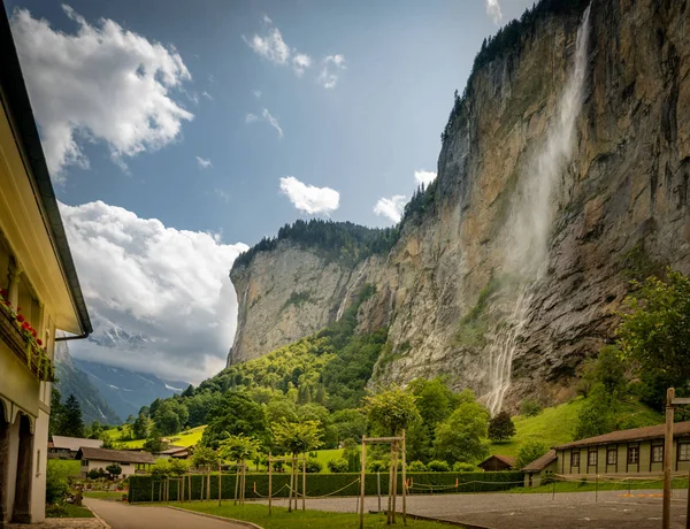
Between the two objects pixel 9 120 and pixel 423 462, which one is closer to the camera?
pixel 9 120

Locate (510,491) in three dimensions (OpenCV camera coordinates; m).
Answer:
(13.23, 18.21, 49.16)

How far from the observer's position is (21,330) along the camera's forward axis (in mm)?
11273

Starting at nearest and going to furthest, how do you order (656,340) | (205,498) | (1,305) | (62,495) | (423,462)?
(1,305) → (656,340) → (62,495) → (205,498) → (423,462)

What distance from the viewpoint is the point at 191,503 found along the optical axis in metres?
44.8

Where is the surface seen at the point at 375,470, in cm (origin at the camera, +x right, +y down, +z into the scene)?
(305, 2063, 6125)

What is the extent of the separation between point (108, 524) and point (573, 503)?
2066cm

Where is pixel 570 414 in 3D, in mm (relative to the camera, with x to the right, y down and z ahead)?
(26912, 17873, 73000)

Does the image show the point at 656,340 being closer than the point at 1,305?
No

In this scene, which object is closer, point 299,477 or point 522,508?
point 522,508

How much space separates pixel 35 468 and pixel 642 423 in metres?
57.9

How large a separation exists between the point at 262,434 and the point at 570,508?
56.1 meters

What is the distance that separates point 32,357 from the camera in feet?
42.1

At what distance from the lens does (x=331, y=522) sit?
21.8m

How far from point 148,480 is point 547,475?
33601mm

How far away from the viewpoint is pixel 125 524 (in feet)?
74.5

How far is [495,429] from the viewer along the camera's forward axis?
73.4 m

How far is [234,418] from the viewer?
7431 centimetres

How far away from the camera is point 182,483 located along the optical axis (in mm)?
48875

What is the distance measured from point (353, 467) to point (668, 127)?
187 feet

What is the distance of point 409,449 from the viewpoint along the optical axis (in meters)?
65.6

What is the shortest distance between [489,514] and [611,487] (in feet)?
70.1

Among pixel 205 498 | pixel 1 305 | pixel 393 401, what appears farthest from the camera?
pixel 205 498
